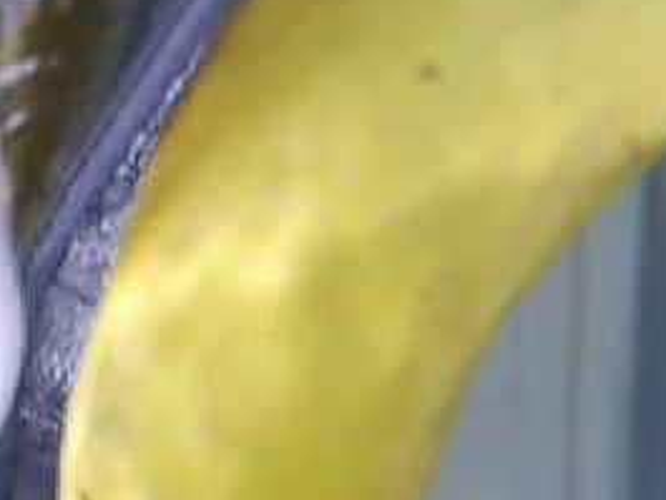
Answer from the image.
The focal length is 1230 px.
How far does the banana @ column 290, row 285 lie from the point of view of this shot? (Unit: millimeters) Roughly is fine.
93 millimeters
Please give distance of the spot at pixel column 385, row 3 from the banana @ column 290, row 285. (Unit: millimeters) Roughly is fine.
22 millimeters
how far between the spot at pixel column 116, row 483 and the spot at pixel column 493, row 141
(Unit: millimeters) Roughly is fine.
39 millimeters
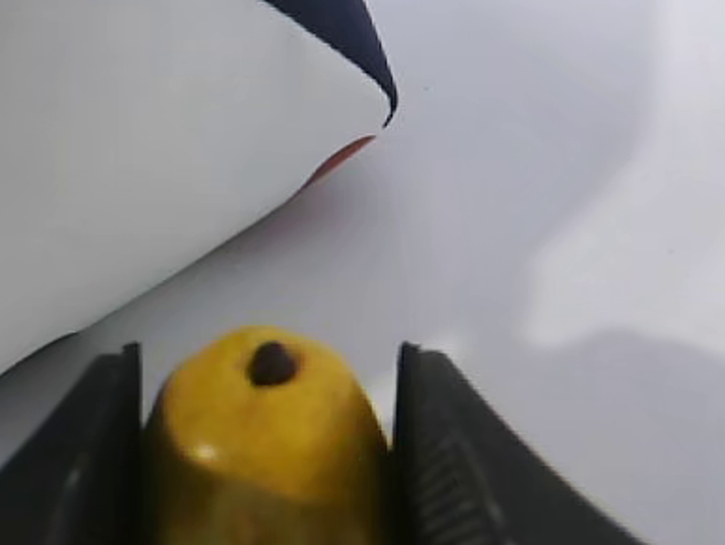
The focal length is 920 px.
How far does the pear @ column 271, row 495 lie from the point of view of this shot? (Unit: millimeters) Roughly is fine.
98 millimeters
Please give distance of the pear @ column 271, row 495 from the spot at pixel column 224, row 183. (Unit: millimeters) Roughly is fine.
125 millimeters
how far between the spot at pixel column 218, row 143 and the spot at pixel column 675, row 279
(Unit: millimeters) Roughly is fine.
104 millimeters
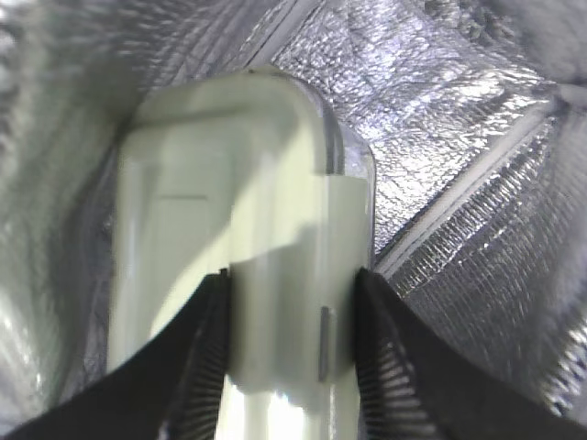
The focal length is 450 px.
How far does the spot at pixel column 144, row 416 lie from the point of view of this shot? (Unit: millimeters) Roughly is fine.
60 millimeters
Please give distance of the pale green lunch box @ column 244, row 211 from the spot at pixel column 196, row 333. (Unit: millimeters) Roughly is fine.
33 millimeters
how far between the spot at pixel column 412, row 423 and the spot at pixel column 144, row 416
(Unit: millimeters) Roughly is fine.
37 millimeters
